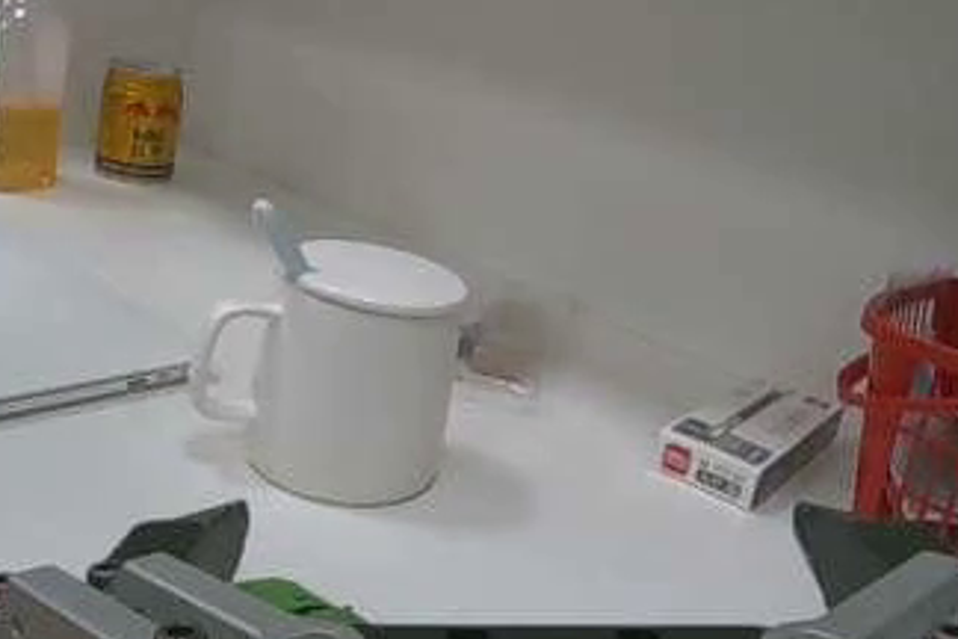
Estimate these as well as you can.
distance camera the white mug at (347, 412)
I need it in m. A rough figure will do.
Roughly 0.50 meters.
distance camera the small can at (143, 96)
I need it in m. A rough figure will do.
Roughly 0.91 meters.
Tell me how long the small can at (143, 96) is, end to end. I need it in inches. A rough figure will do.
I'd say 4 inches.
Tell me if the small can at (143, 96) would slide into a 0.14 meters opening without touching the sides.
yes
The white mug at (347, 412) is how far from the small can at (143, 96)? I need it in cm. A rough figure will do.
Looks like 50 centimeters.
